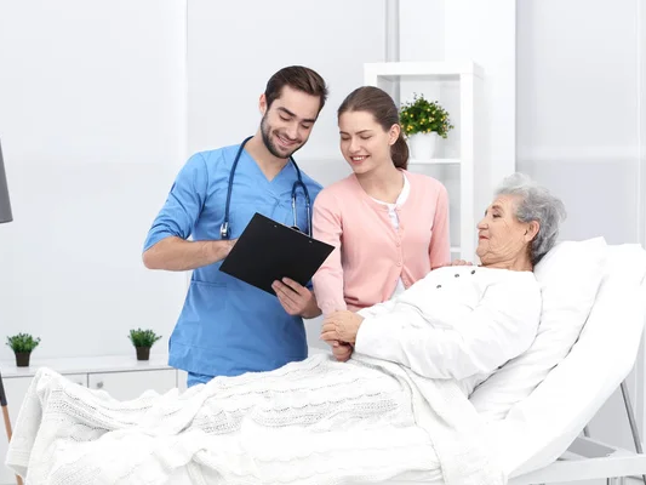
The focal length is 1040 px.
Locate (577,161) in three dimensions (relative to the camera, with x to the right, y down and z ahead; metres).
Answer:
(0.97, -0.31, 3.99)

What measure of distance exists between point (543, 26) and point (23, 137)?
234 centimetres

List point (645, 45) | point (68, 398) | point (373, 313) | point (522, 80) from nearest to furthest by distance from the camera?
point (68, 398) → point (373, 313) → point (645, 45) → point (522, 80)

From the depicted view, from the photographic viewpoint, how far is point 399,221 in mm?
2874

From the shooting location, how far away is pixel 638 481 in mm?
3717

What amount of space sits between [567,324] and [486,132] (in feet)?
5.90

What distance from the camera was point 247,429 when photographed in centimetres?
228

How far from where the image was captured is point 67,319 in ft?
15.9

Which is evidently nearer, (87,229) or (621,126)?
(621,126)

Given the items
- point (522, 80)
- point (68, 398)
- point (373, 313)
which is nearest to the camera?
point (68, 398)

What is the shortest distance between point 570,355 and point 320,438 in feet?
2.26

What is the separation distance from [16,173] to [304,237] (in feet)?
8.61

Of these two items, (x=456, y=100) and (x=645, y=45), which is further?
(x=456, y=100)

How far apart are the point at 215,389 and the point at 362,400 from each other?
13.6 inches

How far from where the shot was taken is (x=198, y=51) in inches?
190

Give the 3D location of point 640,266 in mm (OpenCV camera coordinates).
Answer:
(828, 62, 2718)

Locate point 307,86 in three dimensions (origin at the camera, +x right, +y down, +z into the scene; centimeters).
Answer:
(-4, -41, 275)

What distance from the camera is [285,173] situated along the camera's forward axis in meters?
2.92

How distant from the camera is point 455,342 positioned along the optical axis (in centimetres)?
248

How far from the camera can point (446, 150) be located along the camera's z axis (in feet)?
14.3

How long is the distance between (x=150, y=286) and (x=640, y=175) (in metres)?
2.42

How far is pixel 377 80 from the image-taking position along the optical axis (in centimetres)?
431

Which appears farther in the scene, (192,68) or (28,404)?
(192,68)
